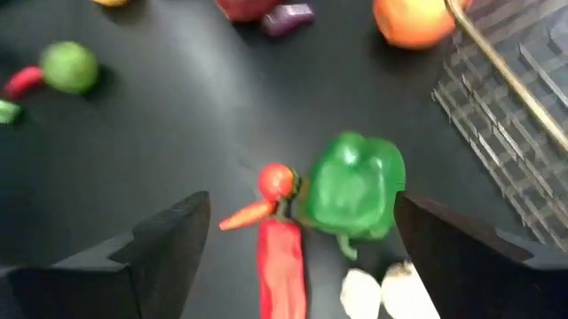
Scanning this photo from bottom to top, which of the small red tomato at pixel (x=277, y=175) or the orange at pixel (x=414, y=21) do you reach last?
the orange
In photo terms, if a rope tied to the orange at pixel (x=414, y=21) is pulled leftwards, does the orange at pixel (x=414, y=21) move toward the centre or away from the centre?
toward the centre
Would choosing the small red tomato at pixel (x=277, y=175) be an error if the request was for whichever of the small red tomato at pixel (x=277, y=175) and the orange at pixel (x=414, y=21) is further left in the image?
no
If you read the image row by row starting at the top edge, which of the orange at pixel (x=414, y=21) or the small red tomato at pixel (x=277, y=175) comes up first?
the orange
